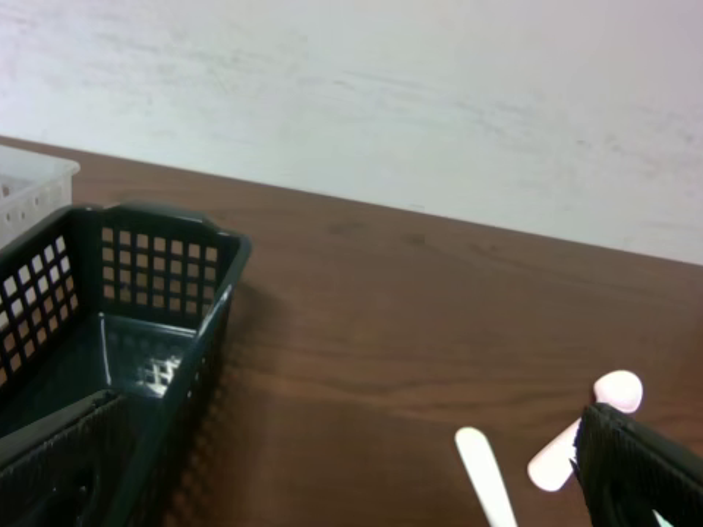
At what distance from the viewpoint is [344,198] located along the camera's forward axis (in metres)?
0.623

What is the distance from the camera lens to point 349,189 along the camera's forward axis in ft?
2.021

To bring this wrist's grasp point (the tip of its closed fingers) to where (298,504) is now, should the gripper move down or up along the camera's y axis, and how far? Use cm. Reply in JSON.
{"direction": "down", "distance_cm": 9.6}

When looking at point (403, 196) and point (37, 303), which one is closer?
point (37, 303)

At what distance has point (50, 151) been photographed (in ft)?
1.917

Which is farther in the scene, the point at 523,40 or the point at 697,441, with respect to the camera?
the point at 523,40

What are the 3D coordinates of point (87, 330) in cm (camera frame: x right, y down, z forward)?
(-18.5, 4.7, 33.1)

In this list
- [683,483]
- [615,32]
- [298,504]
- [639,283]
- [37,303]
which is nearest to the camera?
[683,483]

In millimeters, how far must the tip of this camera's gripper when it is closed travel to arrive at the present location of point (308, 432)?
216

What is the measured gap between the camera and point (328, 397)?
325mm

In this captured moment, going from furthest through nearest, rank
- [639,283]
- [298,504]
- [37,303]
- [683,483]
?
[639,283], [37,303], [298,504], [683,483]

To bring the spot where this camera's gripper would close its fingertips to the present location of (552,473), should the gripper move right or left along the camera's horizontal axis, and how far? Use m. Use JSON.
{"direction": "right", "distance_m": 0.129}

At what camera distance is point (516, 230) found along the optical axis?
0.638 meters

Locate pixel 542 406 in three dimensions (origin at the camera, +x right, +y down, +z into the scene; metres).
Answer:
(0.143, 0.107, 0.354)

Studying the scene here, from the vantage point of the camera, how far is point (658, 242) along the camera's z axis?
641 mm

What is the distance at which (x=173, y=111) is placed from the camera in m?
0.572

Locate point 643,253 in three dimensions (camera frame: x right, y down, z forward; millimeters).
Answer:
(400, -13, 648)

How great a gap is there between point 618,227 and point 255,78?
0.504m

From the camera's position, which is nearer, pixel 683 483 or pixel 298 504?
pixel 683 483

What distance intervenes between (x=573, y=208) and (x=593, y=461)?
59.6 cm

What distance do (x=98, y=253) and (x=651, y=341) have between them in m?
0.489

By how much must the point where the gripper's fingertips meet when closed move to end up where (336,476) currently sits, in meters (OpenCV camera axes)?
(-0.008, 0.089, 0.180)

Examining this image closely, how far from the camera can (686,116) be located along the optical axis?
0.558 m

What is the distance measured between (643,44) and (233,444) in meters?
0.579

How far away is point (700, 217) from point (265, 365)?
607 mm

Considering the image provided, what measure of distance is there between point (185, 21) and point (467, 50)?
316 millimetres

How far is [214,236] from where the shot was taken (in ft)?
1.042
